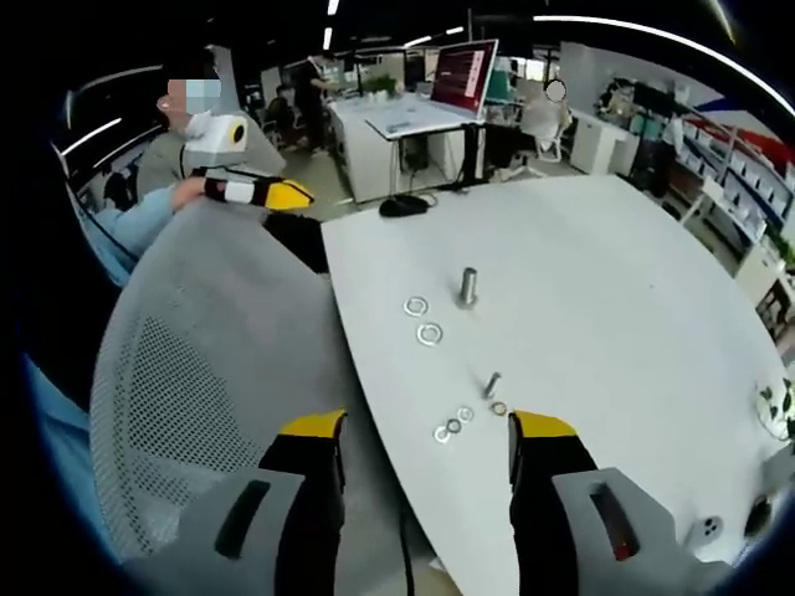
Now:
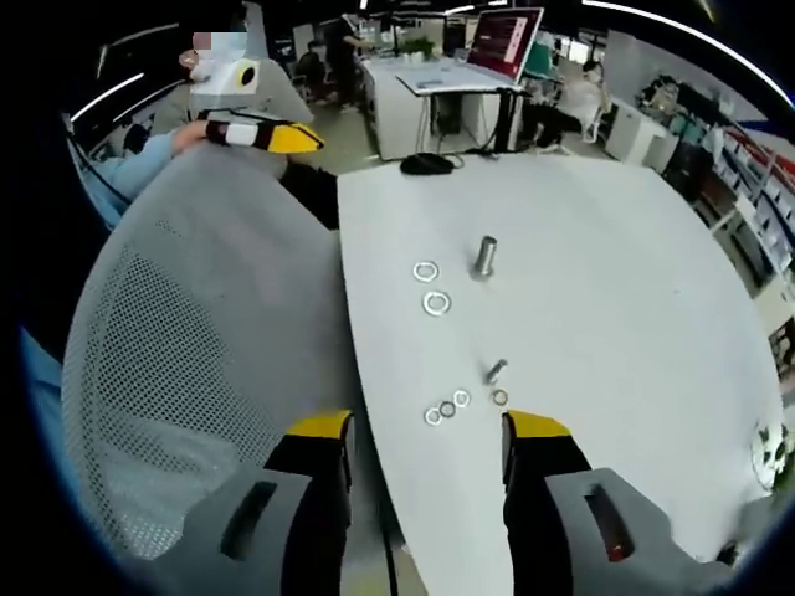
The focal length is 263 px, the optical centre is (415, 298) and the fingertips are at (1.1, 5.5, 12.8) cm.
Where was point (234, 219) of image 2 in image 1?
[230, 271]
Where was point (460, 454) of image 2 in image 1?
[470, 465]
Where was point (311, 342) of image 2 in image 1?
[312, 384]
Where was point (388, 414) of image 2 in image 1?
[402, 438]
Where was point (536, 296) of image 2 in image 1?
[518, 315]
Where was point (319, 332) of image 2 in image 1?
[321, 374]
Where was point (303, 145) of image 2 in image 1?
[297, 201]
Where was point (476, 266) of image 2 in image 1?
[461, 296]
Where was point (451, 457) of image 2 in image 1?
[463, 469]
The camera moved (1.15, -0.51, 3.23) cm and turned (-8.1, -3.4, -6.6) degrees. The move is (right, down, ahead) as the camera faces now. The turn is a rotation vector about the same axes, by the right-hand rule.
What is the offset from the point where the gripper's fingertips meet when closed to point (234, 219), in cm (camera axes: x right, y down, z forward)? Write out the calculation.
Match in image 1: (230, 271)
Lens distortion: too large to triangulate
Depth ~ 21.9 cm
Right of the camera ~ -19.1 cm
Down from the camera ~ -8.4 cm
From the fingertips = (right, down, depth) - fingertips = (-19.1, -8.4, 21.9) - (1.1, 5.5, 12.8) = (-20.2, -13.9, 9.1) cm
Is that point where the fingertips would close? no
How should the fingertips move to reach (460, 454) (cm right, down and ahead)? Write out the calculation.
Match in image 1: (470, 465)
Lens distortion: too large to triangulate
Depth ~ 23.4 cm
Right of the camera ~ 4.5 cm
Down from the camera ~ 16.1 cm
From the fingertips = (right, down, depth) - fingertips = (4.5, 16.1, 23.4) - (1.1, 5.5, 12.8) = (3.4, 10.6, 10.6) cm
Is that point where the fingertips would close? no
